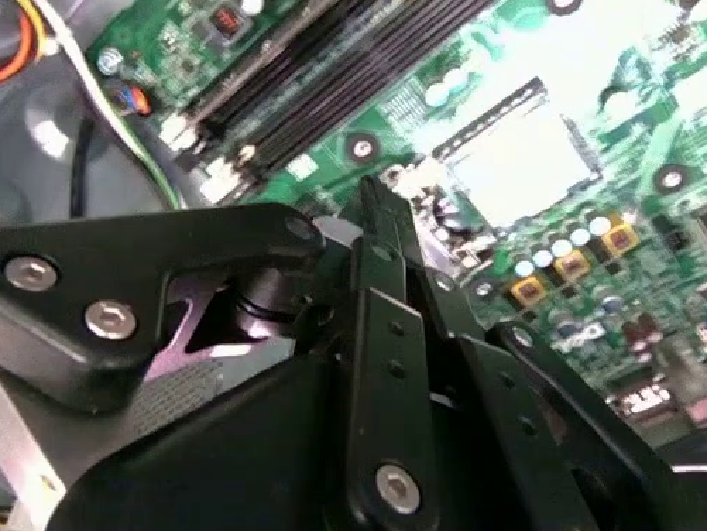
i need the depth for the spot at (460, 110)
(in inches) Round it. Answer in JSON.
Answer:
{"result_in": 7}
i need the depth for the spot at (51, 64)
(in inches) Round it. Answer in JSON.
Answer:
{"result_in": 7}
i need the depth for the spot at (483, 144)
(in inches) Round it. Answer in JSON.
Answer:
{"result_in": 7}
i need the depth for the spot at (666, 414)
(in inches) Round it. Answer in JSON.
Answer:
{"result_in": 9}
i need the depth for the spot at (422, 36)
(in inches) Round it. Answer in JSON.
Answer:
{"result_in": 6}
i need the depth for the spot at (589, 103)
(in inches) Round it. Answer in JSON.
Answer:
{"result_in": 7}
